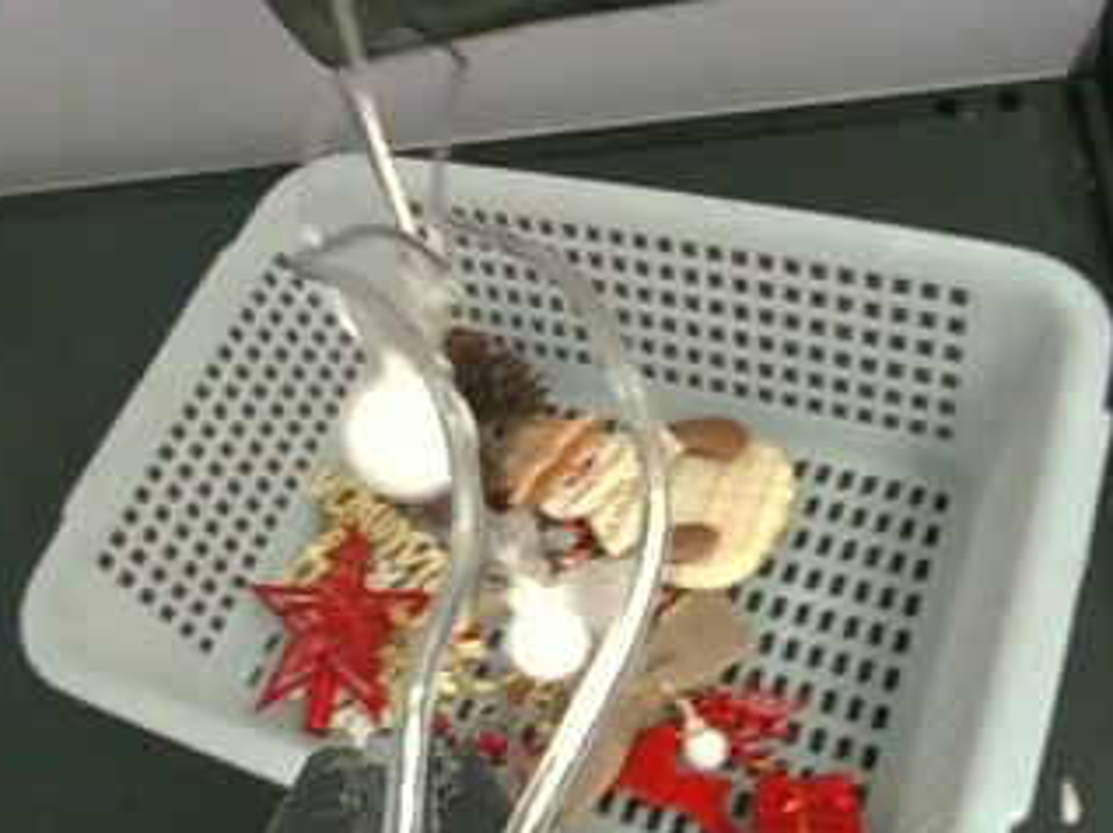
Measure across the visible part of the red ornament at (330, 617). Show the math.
Physical span: about 7.1 cm
Edge pixels: (300, 693), (363, 538)
Span in pixels = sqrt((363 - 300)^2 + (693 - 538)^2) = 167 px
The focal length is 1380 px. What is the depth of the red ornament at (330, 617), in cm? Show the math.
Distance from the camera = focal length * physical span / span in pixels = 1380 * 7.1 / 167 = 58.7 cm
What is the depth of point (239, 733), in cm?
46.5
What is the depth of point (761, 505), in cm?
55.3
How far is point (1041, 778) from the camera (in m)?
0.484
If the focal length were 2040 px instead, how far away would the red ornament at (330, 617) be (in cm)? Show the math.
Distance from the camera = focal length * physical span / span in pixels = 2040 * 7.1 / 167 = 86.7 cm
